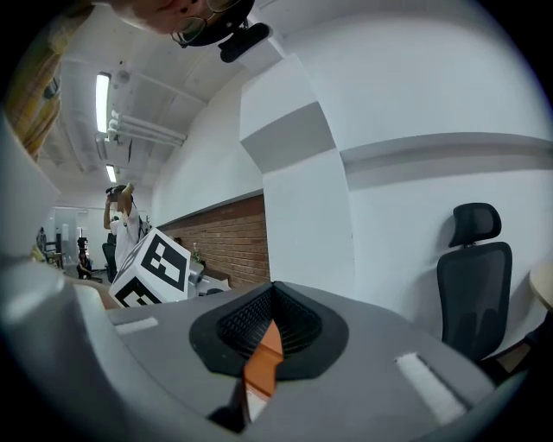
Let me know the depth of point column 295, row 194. Roughly 0.59 metres
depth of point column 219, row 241 Roughly 1.25 metres
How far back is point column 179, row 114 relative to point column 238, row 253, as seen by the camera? Roughly 0.40 metres
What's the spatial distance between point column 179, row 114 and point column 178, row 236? Roughly 2.13 metres
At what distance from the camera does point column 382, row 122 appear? Roughly 0.38 metres
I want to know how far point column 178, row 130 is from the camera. Roughly 1.81 metres
